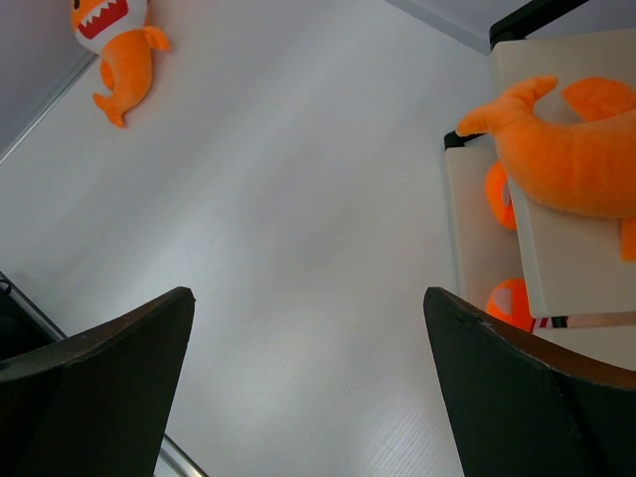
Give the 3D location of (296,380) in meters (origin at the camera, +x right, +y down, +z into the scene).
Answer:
(-0.028, 0.179, 0.503)

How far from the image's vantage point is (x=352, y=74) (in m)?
0.592

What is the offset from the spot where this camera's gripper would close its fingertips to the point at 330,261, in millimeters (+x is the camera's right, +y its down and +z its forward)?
(21, 7, 383)

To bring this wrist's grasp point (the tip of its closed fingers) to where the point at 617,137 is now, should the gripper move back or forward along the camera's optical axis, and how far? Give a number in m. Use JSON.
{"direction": "forward", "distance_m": 0.090}

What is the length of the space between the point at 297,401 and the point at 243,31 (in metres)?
0.572

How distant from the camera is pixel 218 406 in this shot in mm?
507

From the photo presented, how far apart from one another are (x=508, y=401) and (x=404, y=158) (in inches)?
19.64

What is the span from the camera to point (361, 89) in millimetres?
585

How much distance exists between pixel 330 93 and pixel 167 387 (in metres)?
0.543

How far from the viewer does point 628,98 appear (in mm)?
252

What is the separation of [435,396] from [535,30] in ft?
1.327

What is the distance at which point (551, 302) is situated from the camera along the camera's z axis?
0.904ft

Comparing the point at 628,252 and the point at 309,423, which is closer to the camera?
the point at 628,252

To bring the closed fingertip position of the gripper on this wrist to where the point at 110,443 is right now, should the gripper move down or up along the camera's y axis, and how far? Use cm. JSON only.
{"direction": "down", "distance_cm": 2.7}

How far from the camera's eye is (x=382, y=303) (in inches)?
20.20

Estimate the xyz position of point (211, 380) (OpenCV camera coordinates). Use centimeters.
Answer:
(-14.2, 18.4, 51.5)

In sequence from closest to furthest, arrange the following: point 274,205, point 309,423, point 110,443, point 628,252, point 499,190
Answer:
point 110,443 → point 628,252 → point 499,190 → point 309,423 → point 274,205

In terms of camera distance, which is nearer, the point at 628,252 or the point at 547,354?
the point at 547,354

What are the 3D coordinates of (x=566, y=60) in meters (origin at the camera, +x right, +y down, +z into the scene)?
(0.203, -0.148, 0.314)

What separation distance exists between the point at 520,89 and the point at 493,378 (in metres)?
0.231

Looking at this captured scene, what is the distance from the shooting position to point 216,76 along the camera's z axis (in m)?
0.617

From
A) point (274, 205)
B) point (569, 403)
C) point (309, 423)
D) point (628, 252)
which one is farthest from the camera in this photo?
point (274, 205)

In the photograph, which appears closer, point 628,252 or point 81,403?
point 81,403

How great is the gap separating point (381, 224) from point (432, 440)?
28.0 cm

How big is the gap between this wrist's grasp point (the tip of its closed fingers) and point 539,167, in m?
0.193

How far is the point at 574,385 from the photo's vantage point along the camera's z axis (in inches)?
2.54

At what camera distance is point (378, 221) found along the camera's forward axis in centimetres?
53.7
